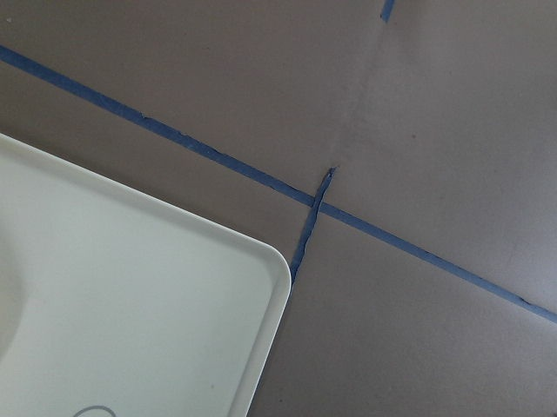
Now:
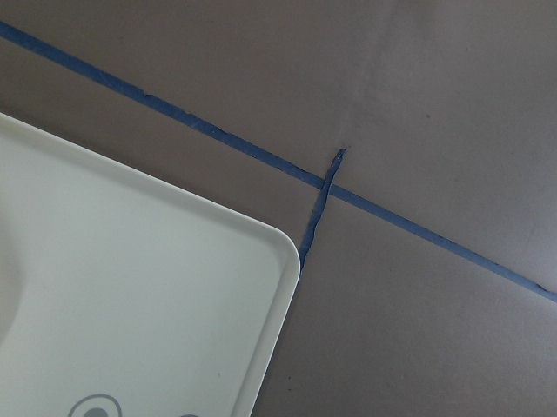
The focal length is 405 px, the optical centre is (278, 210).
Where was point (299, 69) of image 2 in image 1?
[291, 93]
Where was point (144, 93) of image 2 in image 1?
[143, 116]
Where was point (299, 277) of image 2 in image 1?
[290, 292]
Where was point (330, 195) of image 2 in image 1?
[320, 212]
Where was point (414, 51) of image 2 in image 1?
[400, 75]
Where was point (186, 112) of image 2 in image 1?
[183, 134]
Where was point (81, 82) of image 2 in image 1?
[82, 105]
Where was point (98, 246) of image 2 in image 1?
[97, 262]
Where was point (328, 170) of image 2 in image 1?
[318, 189]
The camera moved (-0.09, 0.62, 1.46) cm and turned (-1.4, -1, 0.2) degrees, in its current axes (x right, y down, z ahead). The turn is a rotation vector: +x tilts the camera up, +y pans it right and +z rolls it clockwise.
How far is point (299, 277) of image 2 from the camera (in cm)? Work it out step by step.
In image 1: (290, 292)
Lens distortion: small
Corrected for the turn = (290, 292) rotated by (1.4, 1, -0.2) degrees = (297, 282)
Shift in y = 282 - 277 = 5 px, too small to triangulate
Depth ≈ 34.6 cm
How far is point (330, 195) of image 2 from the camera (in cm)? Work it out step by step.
In image 1: (320, 212)
Lens distortion: small
Corrected for the turn = (320, 212) rotated by (1.4, 1, -0.2) degrees = (327, 202)
Shift in y = 202 - 195 = 7 px, too small to triangulate
Depth ≈ 36.0 cm
